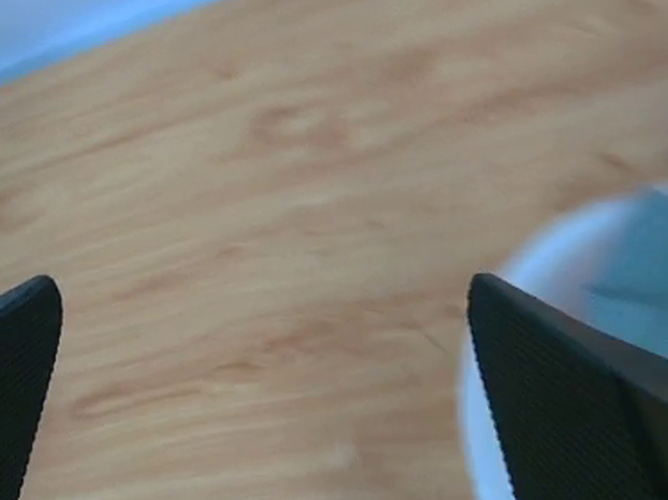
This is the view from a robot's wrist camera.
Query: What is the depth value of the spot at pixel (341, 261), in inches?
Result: The spot at pixel (341, 261) sits about 19.6in away.
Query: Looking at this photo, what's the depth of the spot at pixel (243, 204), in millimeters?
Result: Approximately 535mm.
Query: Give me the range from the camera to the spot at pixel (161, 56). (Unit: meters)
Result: About 0.615m.
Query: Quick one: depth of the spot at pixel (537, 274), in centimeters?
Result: 30.4cm or so.
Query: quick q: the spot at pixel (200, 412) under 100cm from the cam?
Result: yes
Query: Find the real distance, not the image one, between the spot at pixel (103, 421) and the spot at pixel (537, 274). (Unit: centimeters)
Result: Around 34.6cm.
